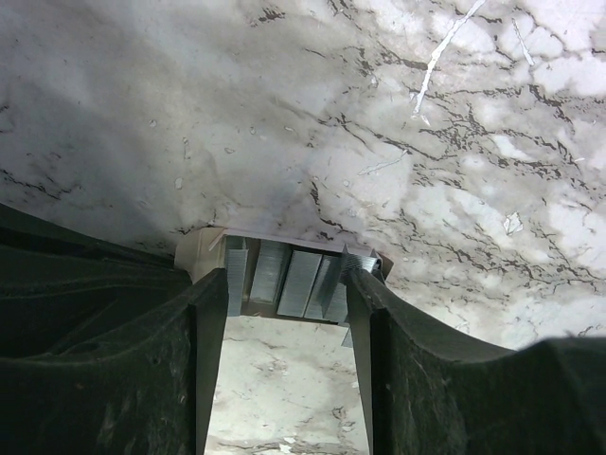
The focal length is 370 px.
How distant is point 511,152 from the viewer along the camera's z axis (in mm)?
146

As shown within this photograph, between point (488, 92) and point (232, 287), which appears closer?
point (488, 92)

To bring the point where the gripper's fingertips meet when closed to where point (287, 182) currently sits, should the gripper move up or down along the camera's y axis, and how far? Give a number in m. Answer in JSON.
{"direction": "up", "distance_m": 0.036}

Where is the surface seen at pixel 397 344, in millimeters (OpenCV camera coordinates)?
(20, 24, 79)

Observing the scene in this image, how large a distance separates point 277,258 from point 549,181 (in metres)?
0.118

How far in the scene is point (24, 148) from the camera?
0.428 feet

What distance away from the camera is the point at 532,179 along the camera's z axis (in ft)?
0.502

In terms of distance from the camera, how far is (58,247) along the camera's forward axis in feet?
0.370

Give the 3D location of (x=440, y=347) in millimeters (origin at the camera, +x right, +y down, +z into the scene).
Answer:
(26, 23, 71)

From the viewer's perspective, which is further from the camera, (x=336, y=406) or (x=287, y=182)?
(x=336, y=406)

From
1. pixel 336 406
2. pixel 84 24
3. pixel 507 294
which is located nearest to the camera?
pixel 84 24

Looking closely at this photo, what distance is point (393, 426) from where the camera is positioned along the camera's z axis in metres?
0.083

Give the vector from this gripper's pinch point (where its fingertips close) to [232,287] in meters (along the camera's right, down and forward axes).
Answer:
(-0.024, 0.006, 0.008)

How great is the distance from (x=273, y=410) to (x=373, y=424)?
0.139 metres

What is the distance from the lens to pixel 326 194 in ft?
0.490

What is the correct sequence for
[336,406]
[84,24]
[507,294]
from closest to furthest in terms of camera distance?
[84,24]
[507,294]
[336,406]

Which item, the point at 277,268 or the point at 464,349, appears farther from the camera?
the point at 277,268

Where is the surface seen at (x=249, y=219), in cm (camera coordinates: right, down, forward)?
(-2.3, -0.4, 15.3)

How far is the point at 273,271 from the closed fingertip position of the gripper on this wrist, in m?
0.010

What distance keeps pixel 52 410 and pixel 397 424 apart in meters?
0.064

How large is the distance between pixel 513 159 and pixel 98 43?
0.155 metres

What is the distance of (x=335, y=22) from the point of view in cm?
11.7

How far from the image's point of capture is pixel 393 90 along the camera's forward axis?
0.130 m

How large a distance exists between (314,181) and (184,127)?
5.2cm

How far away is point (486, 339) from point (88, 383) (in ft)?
0.673

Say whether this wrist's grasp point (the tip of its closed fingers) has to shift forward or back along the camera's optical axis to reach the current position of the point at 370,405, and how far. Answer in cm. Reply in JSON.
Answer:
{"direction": "back", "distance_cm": 4.4}

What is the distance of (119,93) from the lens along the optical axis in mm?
123
